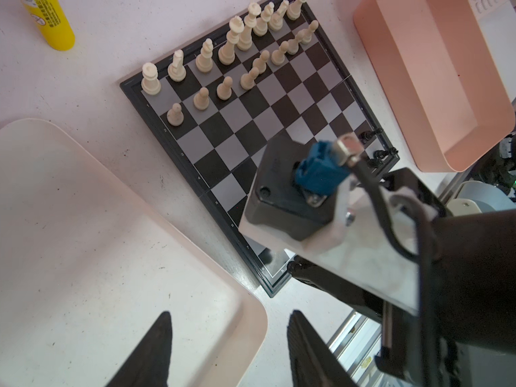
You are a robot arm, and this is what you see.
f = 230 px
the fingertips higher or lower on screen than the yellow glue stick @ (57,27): lower
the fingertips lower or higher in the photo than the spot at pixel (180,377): higher
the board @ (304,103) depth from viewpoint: 26.9 centimetres
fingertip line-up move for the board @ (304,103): 9.4 centimetres right, 6.2 centimetres up
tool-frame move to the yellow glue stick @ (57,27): 14.7 centimetres left, 12.5 centimetres up, 18.0 centimetres forward
